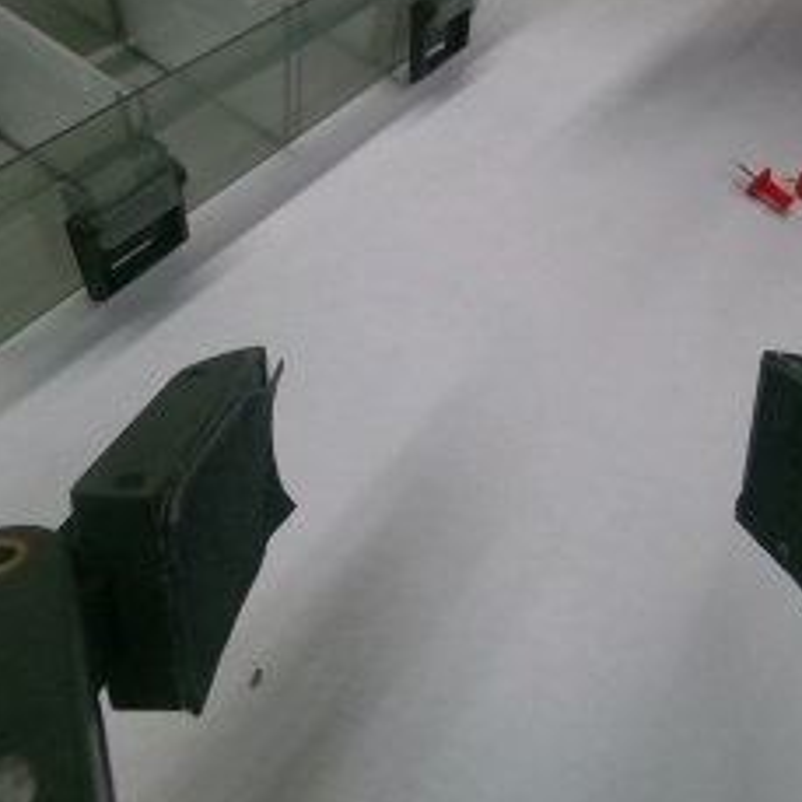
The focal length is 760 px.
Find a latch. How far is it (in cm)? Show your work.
Position in the image: (127, 208)
Edge pixels: (74, 247), (183, 176)
Span in the image = sqrt((183 - 74)^2 + (247 - 176)^2) = 130 px
Real span: about 2.6 cm
Depth = focal length * real span / span in the image = 760 * 2.6 / 130 = 15.2 cm
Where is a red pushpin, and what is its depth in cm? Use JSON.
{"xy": [765, 190], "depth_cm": 22.8}
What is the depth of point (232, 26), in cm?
19.1
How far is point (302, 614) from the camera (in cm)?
14.1
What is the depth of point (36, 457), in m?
0.149
